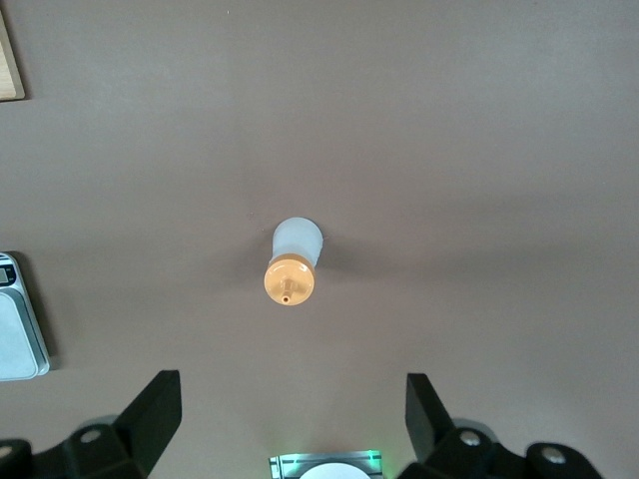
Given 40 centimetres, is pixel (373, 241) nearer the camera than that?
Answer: no
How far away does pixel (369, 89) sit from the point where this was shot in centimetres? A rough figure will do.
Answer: around 50 centimetres
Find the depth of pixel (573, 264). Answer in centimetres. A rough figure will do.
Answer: around 57 centimetres
